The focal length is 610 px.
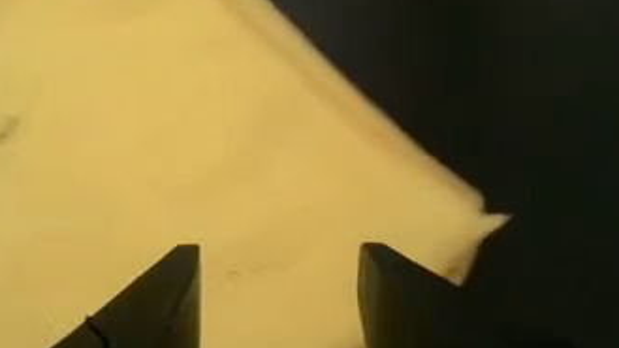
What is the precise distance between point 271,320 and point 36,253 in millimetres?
77

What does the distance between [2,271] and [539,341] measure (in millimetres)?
161

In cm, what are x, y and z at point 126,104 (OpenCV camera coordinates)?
(-6.5, -2.5, 21.1)

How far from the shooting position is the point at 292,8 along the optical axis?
23.9 centimetres

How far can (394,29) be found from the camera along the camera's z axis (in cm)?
23.2

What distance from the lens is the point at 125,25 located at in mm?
231

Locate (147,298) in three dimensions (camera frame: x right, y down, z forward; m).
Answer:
(-0.022, 0.017, 0.081)

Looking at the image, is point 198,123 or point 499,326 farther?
point 198,123

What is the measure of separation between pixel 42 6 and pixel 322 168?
0.139 m

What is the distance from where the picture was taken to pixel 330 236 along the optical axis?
0.183 metres

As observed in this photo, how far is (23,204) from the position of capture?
191 millimetres

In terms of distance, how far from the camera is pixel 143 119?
0.207m

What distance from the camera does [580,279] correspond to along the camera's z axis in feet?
0.581

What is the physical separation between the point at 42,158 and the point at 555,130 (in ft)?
0.555

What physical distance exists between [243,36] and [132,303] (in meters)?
0.164

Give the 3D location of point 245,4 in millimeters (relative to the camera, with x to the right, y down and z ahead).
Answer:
(-26, -66, 237)

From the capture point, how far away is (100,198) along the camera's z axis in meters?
0.191

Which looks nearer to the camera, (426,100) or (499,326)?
(499,326)

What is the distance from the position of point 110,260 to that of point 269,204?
0.052m

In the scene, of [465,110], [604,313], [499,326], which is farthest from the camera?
[465,110]

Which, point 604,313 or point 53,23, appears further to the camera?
point 53,23

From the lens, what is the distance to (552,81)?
21.5 centimetres

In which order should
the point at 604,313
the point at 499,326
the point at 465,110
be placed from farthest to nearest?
the point at 465,110 > the point at 604,313 > the point at 499,326
